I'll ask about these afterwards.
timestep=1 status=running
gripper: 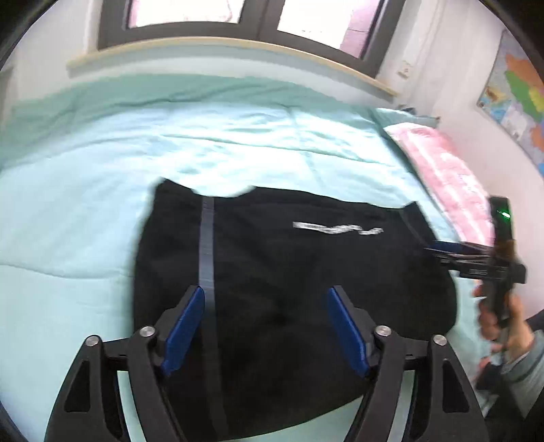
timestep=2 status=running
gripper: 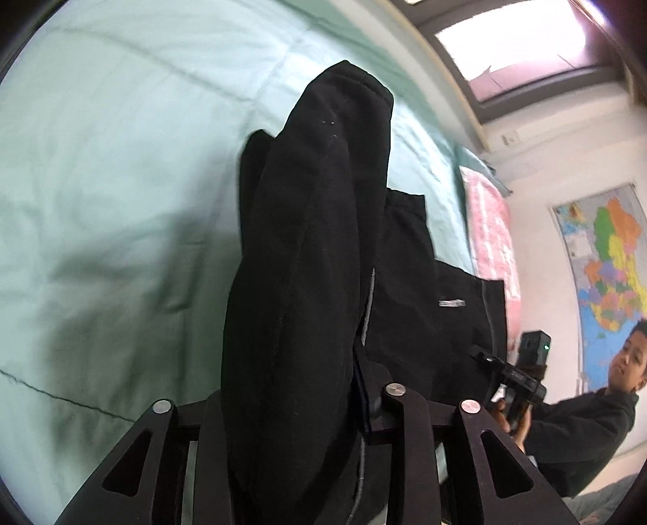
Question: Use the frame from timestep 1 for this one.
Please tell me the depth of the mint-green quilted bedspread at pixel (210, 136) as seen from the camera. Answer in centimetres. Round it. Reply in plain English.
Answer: Roughly 49 cm from the viewpoint.

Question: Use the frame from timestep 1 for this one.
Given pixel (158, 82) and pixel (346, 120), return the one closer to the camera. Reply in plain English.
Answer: Pixel (158, 82) is nearer the lens.

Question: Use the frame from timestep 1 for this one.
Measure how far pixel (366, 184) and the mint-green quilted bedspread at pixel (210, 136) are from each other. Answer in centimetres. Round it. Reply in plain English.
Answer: The distance is about 44 cm.

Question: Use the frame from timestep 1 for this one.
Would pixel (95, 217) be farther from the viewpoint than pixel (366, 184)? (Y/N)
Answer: N

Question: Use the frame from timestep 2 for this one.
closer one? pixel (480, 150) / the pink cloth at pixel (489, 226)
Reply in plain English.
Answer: The pink cloth at pixel (489, 226), it seems.

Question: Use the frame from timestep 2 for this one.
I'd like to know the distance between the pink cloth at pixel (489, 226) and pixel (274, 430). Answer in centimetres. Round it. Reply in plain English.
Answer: I get 95 cm.

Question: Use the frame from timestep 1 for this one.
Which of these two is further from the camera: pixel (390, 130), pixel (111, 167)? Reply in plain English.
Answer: It would be pixel (390, 130).

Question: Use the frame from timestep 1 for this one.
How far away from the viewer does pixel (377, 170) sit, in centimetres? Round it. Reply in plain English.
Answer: About 58 cm.

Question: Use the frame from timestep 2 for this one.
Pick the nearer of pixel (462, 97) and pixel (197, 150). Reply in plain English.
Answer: It looks like pixel (197, 150) is nearer.

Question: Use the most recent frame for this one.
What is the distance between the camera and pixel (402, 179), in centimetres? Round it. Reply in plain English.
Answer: About 51 cm.

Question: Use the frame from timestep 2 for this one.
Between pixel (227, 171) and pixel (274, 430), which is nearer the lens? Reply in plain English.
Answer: That would be pixel (274, 430).

